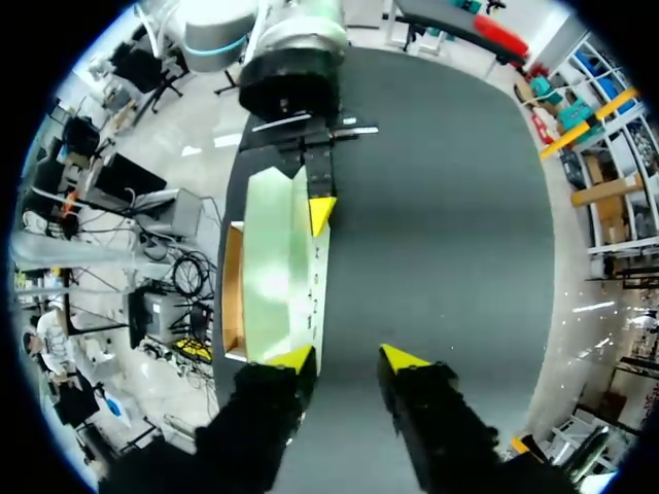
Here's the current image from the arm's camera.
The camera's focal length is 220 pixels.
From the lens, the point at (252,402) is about 6.2 cm away.
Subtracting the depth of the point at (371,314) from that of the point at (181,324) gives 57.0 cm.
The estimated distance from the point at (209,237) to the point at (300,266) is 105.8 cm.
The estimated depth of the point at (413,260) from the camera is 31.6 cm.
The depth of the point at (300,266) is 16.5 cm.
